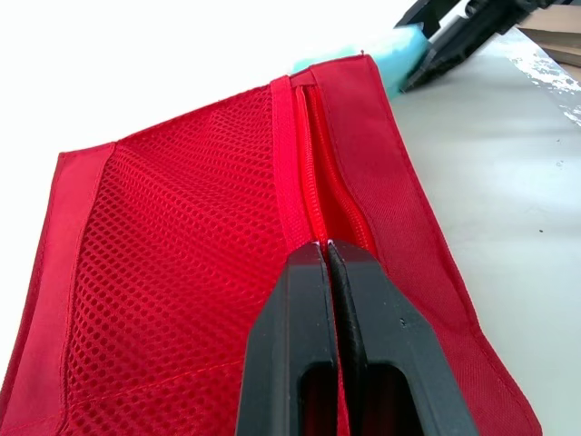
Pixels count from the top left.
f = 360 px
Measured from the camera, the spot at (311, 69) is 166 mm away.
The distance from the spot at (536, 105) to the spot at (66, 281) is 280 mm.
Judging by eye, the spot at (293, 122) is 144 mm from the camera.
